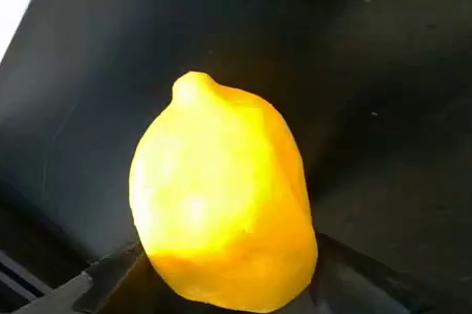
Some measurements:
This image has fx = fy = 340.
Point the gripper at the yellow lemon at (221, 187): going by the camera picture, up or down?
Shift up.
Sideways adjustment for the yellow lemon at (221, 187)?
It comes to 0.6 cm left.
